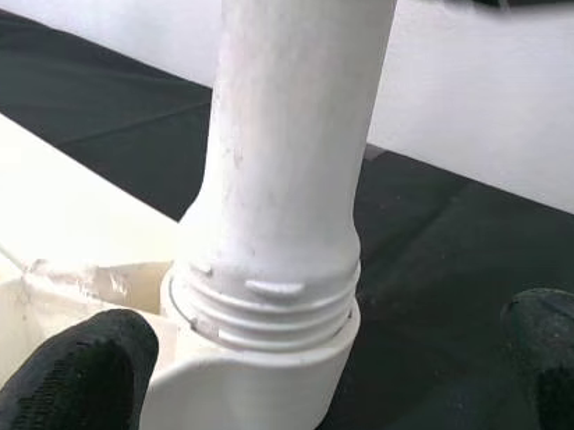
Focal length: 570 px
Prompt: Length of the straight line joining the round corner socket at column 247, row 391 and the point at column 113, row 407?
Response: About 90 millimeters, straight-line.

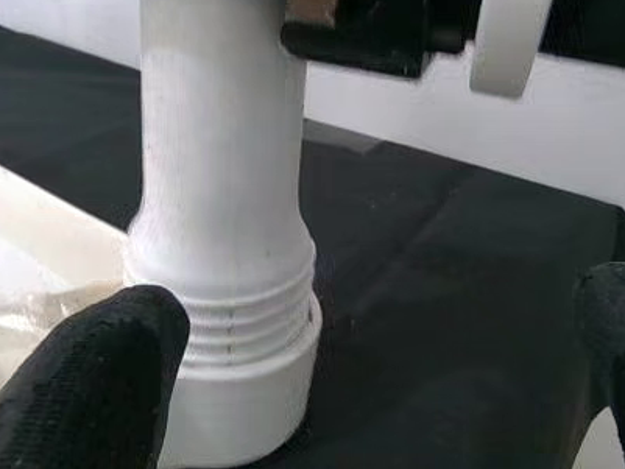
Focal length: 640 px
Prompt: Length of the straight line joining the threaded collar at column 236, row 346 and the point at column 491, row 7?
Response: About 103 millimeters, straight-line.

